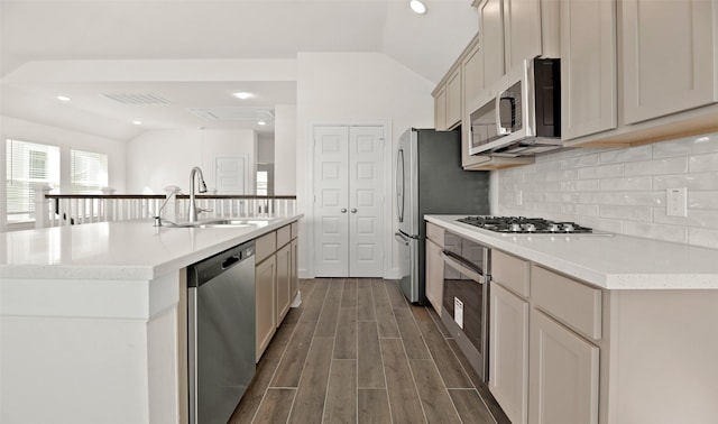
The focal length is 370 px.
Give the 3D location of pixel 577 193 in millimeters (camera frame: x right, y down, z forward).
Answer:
(1238, -105, 2127)

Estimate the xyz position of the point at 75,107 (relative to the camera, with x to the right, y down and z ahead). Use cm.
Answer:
(-504, -187, 667)

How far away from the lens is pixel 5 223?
6051 mm

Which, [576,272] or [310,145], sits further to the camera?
[310,145]

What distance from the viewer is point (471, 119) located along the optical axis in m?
2.71

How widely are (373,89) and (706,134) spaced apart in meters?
3.99

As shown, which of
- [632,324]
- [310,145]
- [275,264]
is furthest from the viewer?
[310,145]

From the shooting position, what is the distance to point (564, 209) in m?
2.25

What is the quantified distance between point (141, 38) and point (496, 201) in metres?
4.44

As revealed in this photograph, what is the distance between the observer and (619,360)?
979 mm

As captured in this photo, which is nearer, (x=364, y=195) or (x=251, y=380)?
(x=251, y=380)

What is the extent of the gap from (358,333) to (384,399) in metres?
0.95

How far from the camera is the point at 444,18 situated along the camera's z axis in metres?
3.33

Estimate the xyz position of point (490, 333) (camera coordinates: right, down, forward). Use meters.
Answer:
(0.64, 0.59, 1.82)

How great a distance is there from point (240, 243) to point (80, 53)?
4.85 metres

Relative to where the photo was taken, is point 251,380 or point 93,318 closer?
point 93,318

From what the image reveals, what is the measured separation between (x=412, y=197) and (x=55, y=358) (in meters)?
3.00

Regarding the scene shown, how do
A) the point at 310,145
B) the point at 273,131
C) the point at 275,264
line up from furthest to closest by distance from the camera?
the point at 273,131 > the point at 310,145 > the point at 275,264

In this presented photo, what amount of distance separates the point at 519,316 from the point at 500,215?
1909 millimetres

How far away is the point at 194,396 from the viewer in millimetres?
1322

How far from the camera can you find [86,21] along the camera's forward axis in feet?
13.6

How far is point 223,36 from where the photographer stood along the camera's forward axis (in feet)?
14.5

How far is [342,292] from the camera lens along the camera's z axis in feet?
13.8
